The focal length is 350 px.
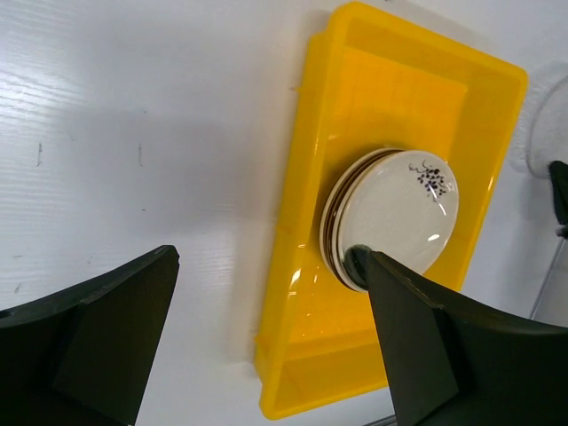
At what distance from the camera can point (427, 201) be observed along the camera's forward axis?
1.231 ft

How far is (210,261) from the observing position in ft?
1.051

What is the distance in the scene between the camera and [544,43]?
1.436ft

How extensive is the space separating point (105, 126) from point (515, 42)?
46.1cm

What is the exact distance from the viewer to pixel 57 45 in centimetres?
21.9

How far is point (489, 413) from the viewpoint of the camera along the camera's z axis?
2.54 inches

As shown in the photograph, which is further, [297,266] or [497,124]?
[497,124]

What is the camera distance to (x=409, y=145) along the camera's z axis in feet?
1.266

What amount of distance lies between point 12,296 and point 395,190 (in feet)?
1.110

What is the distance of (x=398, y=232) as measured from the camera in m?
0.376

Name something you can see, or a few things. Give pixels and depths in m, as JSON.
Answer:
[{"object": "plastic bin", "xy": [390, 89], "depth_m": 0.349}, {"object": "top plate", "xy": [395, 213], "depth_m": 0.364}]

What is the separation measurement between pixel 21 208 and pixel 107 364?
0.205 m

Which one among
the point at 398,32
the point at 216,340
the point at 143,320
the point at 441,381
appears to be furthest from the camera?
the point at 216,340

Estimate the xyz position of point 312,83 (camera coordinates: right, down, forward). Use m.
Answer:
(0.022, -0.102, 0.269)

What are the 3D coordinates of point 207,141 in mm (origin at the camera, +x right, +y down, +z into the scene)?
(-63, -61, 284)

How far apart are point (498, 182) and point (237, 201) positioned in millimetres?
388

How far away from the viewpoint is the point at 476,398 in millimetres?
66

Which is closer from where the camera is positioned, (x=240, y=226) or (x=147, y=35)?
(x=147, y=35)
